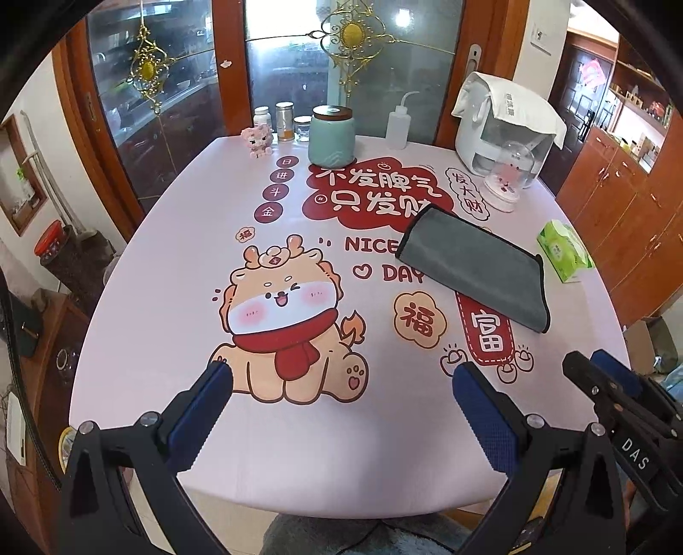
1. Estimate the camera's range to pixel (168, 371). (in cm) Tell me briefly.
In camera coordinates, pixel (168, 371) has a depth of 29.8 centimeters.
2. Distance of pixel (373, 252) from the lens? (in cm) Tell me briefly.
The z-distance from the camera to pixel (373, 252) is 43.2 centimeters.
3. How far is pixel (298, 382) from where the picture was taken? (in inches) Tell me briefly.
The estimated depth of pixel (298, 382) from the camera is 12.1 inches.
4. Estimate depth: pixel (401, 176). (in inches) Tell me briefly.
Along the camera's viewing axis, pixel (401, 176) is 22.7 inches out.
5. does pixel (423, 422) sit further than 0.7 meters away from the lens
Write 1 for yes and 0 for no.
0
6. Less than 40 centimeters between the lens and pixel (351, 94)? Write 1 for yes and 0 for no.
0
